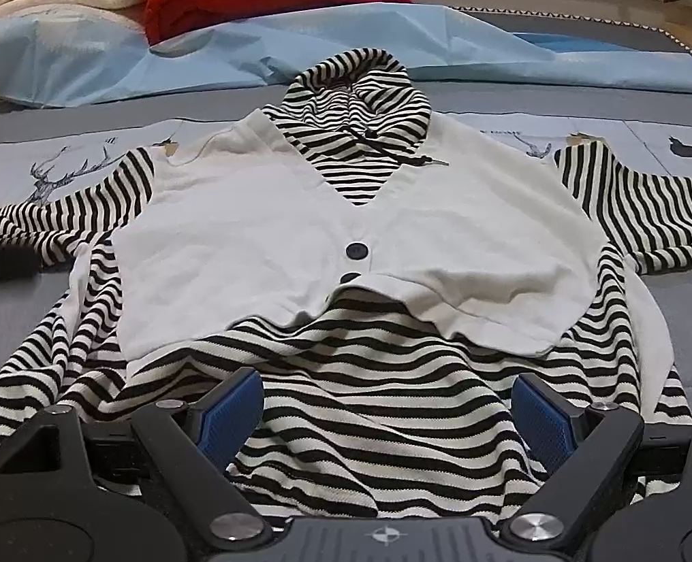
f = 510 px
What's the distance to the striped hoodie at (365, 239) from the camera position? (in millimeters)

approx. 484 mm

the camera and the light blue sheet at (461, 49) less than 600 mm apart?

nope

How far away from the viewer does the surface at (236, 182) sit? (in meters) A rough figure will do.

approx. 0.60 m

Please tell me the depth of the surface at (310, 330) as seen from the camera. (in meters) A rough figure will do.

approx. 0.36 m

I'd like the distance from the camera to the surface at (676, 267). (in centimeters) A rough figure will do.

approx. 42 cm

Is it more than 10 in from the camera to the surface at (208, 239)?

yep

